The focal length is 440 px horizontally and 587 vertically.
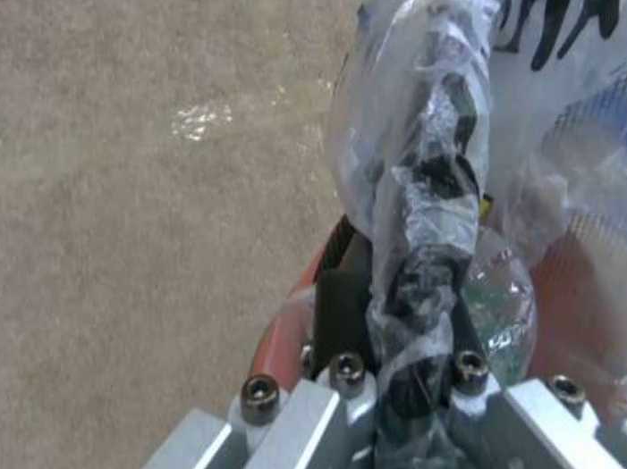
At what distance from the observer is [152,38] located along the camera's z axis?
57.0 centimetres

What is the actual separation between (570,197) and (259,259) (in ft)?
1.21

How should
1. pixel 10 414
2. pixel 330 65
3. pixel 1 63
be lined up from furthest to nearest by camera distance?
1. pixel 330 65
2. pixel 1 63
3. pixel 10 414

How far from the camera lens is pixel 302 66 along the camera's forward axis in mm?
623

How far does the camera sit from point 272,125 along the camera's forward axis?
22.61 inches

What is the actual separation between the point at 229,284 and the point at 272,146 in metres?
0.15

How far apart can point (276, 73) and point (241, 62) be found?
0.153 ft

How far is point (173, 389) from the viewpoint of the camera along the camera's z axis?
17.09 inches

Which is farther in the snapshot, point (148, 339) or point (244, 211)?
point (244, 211)

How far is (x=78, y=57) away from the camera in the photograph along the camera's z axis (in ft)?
1.75

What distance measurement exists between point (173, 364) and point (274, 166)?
21.5 cm

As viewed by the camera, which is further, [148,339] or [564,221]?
[148,339]

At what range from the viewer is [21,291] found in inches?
16.93

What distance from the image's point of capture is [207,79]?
571 mm

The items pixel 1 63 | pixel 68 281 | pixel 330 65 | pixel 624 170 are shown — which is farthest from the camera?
pixel 330 65

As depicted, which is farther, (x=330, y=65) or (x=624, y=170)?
(x=330, y=65)

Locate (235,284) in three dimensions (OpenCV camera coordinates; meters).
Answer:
(-0.083, 0.041, 0.488)

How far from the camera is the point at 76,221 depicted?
46.6 cm

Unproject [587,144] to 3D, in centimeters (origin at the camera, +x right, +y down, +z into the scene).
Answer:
(10.9, -2.7, 17.0)

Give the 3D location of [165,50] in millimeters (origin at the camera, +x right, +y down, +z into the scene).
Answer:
(-182, -171, 569)

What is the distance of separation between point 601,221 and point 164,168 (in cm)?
44.6

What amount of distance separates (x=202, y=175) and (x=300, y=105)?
6.14 inches

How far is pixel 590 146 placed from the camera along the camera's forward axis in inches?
6.67
